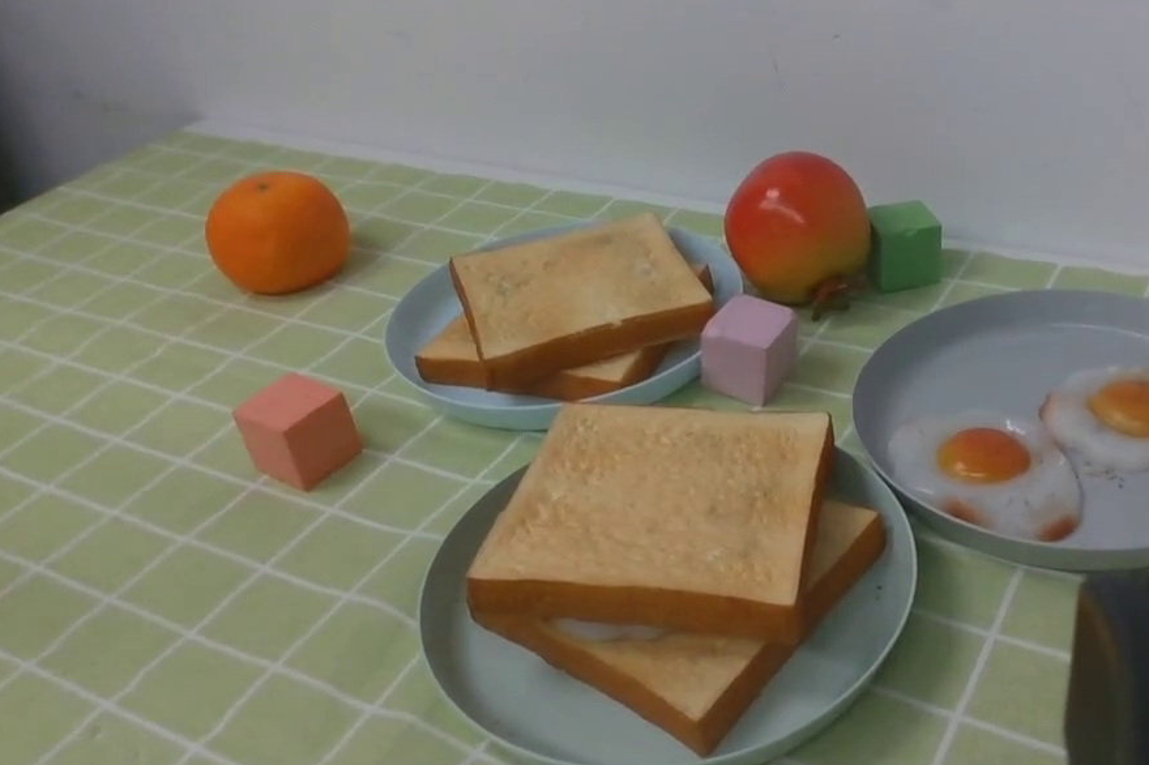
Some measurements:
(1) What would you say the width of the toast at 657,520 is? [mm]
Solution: 116 millimetres
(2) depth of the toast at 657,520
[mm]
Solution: 436 millimetres
